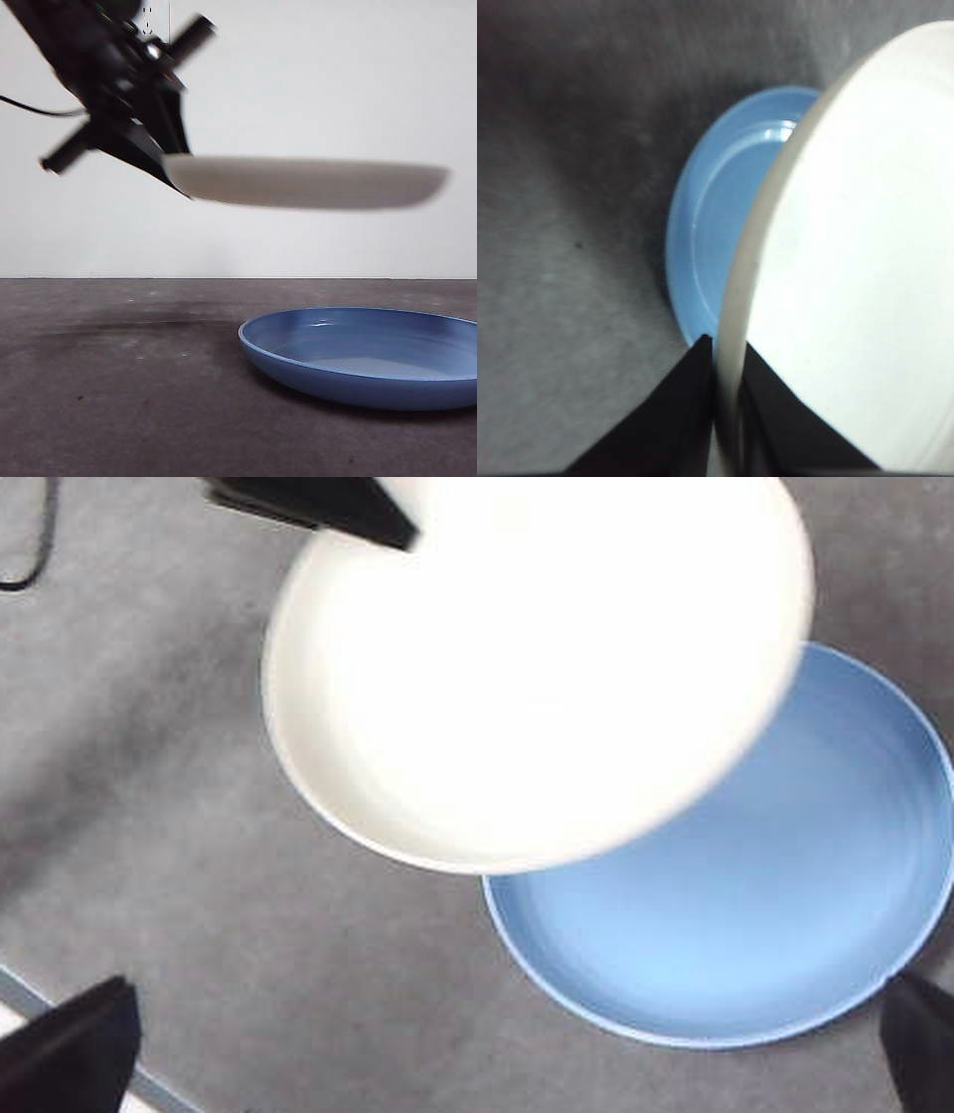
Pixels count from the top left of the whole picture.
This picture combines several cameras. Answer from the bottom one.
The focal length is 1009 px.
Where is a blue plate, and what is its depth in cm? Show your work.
Pixel: (764, 882)
Edges: (575, 1013), (944, 748)
Span in the image = √((944 − 575)² + (1013 − 748)²) = 454 px
Physical span ≈ 18.2 cm
Depth = focal length × physical span / span in the image = 1009 × 18.2 / 454 = 40.4 cm
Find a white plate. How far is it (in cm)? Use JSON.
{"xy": [540, 621], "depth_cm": 36.9}
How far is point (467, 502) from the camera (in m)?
0.384
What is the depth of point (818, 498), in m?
0.540
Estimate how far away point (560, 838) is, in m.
0.323
